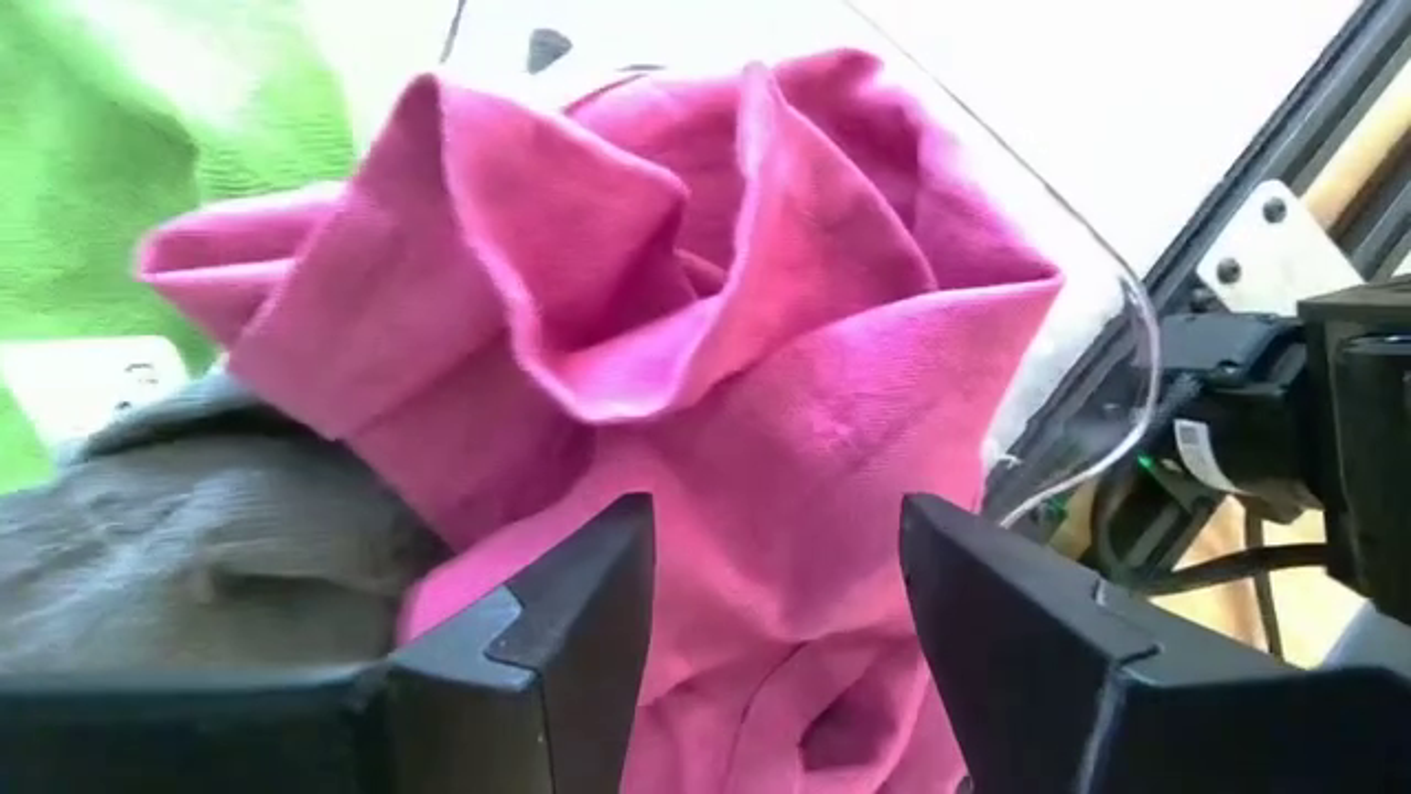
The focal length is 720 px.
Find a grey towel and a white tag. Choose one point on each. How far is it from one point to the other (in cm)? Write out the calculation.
Grey towel: pixel (212, 548), depth ≈ 12.8 cm
White tag: pixel (1193, 431), depth ≈ 23.1 cm
Offset in the image plane ≈ 24.6 cm
Depth offset = 23.1 − 12.8 = 10.3 cm
Total distance = √(offset in the image plane² + depth offset²) = √(24.6² + 10.3²) = 26.7 cm
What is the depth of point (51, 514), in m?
0.129
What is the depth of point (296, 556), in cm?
13.4
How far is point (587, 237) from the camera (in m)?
0.126
